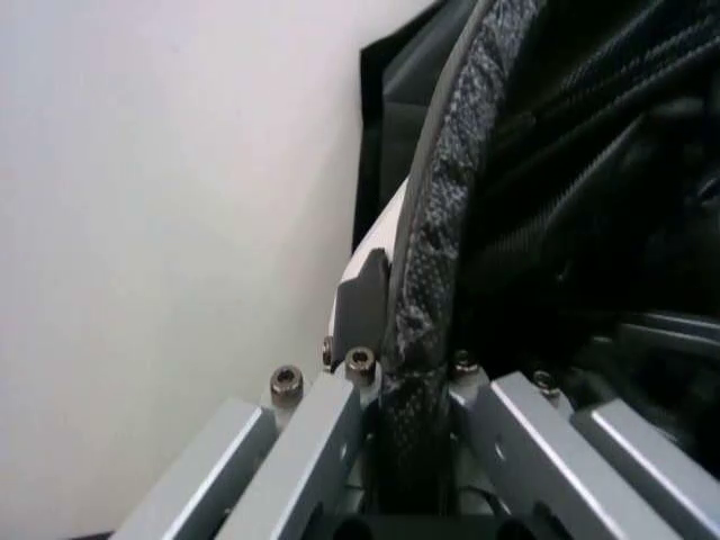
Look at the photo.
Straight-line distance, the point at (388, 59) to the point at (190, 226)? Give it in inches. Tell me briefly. 9 in
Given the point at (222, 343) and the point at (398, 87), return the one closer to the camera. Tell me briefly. Looks like the point at (398, 87).
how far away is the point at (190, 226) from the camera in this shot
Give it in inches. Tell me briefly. About 14 in from the camera.
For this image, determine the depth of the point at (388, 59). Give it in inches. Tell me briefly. 14 in from the camera.
